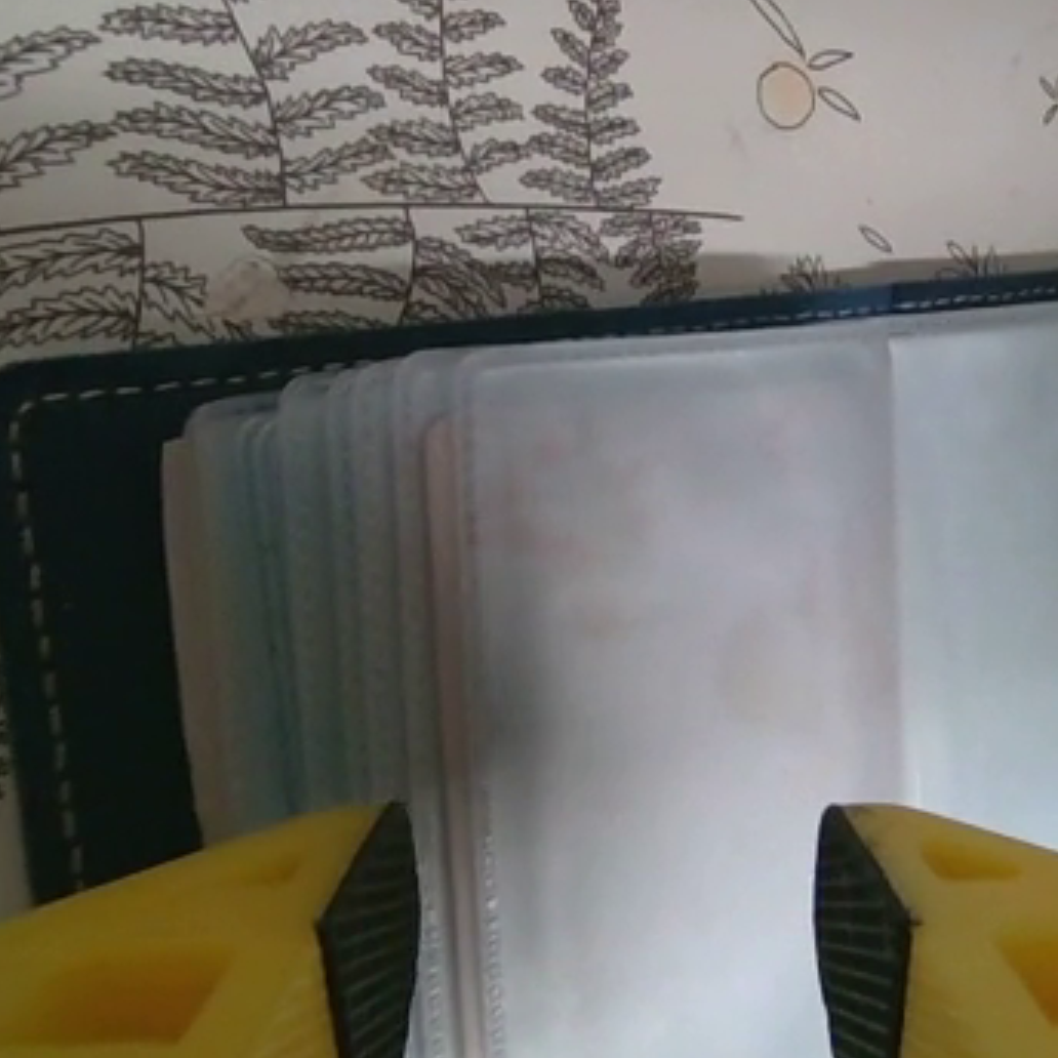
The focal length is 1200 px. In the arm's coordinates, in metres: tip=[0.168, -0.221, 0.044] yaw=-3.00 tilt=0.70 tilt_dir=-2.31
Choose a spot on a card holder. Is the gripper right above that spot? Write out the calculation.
Card holder: at (69, 432)
Where the gripper would land: (513, 798)
Error right in the image ≈ -0.035 m
Error up in the image ≈ 0.034 m
Image right, in the arm's axes = (cos(yaw), sin(yaw)) = (cos(-3.00), sin(-3.00)) = (-0.990, -0.141)
Image up, in the arm's axes = (-sin(yaw), cos(yaw)) = (0.141, -0.990)
Move = error right · image right + error up · image up = -0.035 · (-0.990, -0.141) + 0.034 · (0.141, -0.990) = (0.039, -0.029) m
Goal = tip + move = (0.168, -0.221) + (0.039, -0.029) = (0.207, -0.250) m
Distance to move = √(0.039² + (-0.029)²) = 0.049 m
Lined up (within 0.02 m)? 0.049 ≥ 0.02, so no
